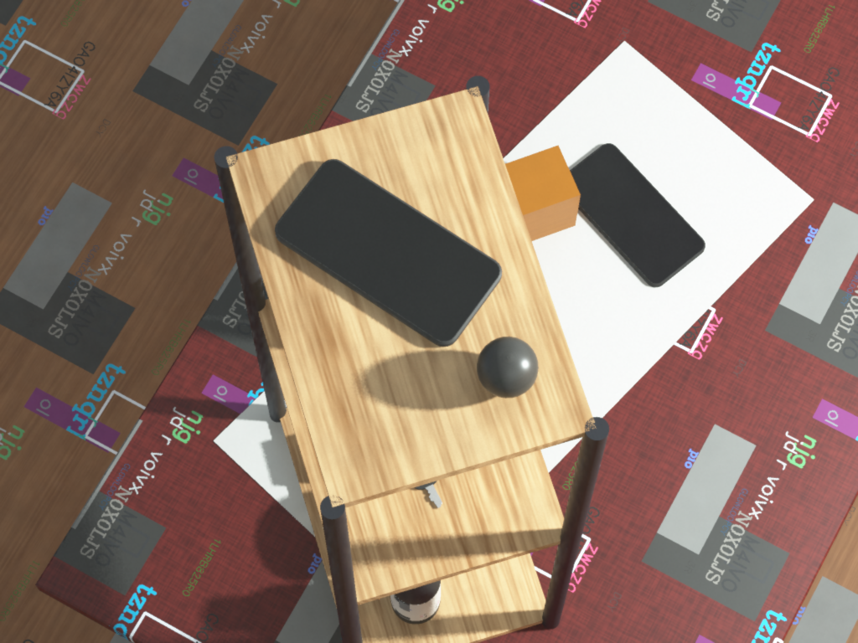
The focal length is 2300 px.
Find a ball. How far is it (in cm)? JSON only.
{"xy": [507, 367], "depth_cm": 156.8}
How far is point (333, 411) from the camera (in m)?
1.601
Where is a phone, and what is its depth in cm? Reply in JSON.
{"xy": [389, 252], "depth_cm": 163.2}
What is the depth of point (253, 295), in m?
1.916
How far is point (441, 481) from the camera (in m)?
1.903
